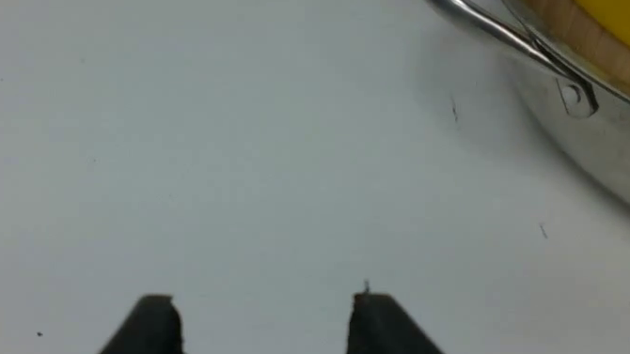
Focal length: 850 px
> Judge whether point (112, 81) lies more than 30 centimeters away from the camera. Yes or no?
yes
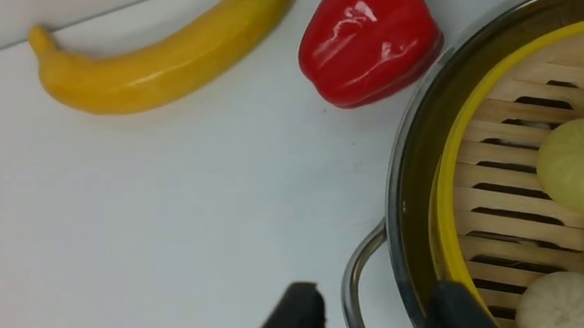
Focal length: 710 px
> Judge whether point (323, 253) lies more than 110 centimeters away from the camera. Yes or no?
no
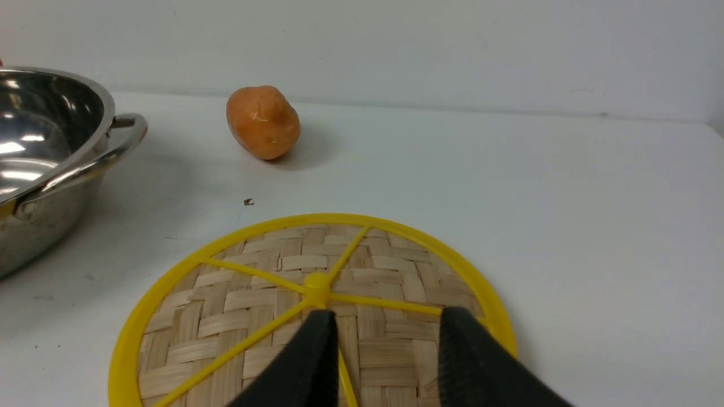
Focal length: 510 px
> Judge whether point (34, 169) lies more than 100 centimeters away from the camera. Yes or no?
no
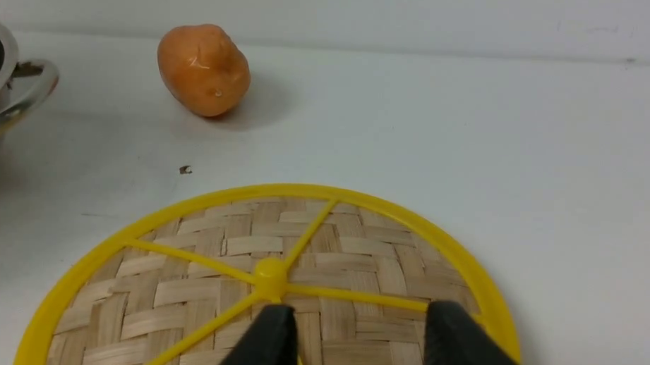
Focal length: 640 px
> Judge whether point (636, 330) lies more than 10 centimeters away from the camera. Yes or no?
yes
